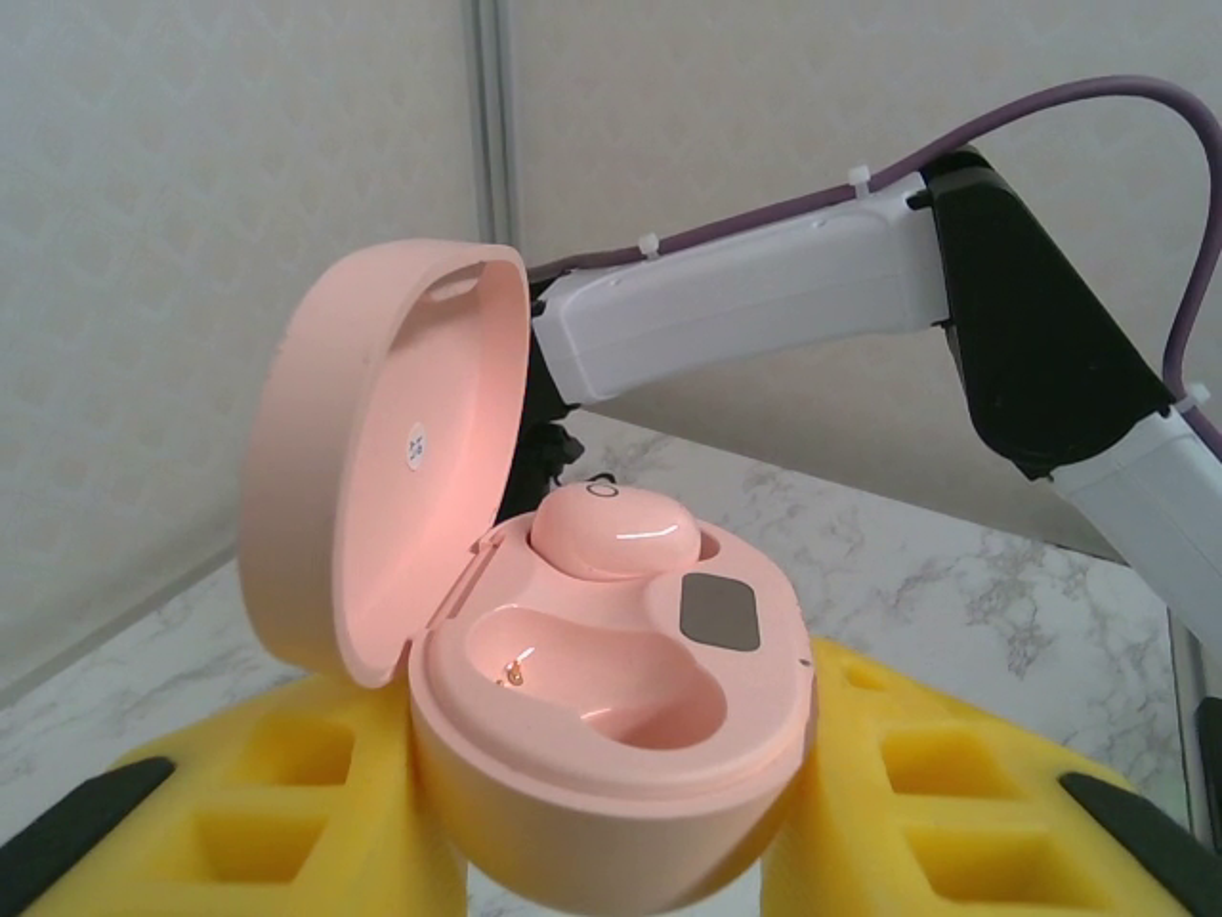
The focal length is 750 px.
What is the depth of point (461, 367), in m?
0.093
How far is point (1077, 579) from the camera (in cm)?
62.7
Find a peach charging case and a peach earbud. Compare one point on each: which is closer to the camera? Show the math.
Peach charging case: pixel (608, 759), depth ≈ 5.8 cm
Peach earbud: pixel (604, 533), depth ≈ 8.6 cm
Depths: 5.8 < 8.6
Closer to the camera: peach charging case
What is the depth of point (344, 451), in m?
0.052
